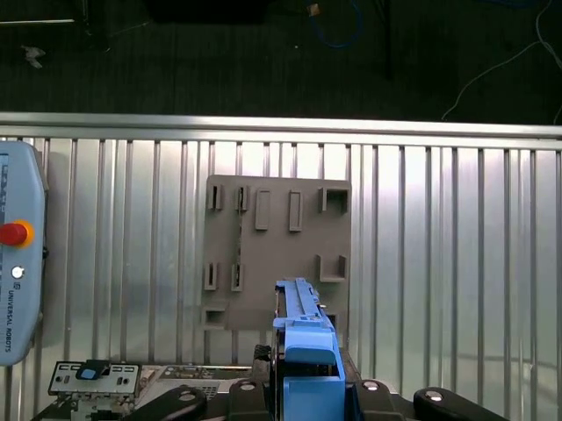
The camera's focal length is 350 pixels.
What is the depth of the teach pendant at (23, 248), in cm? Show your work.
Real span ≈ 28.3 cm
Edges: (23, 142), (23, 358)
Span in pixels = 358 - 142 = 216 px
Distance from the camera = focal length × real span / span in pixels = 350 × 28.3 / 216 = 45.9 cm
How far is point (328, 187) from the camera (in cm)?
46.3
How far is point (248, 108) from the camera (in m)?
1.311
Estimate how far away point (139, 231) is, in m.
0.495
